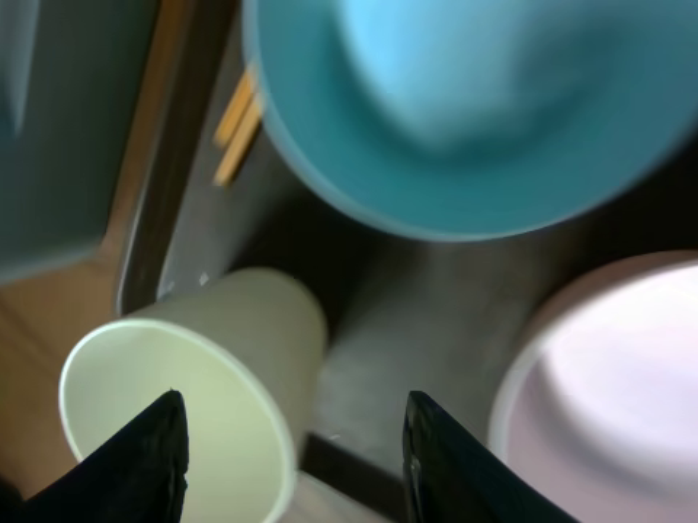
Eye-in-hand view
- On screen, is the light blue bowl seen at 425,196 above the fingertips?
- yes
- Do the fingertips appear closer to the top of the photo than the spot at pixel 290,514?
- yes
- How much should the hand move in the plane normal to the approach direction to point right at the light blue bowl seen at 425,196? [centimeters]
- right: 4.4 centimeters; up: 2.6 centimeters
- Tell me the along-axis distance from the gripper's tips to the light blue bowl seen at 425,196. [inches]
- ~3.1 inches
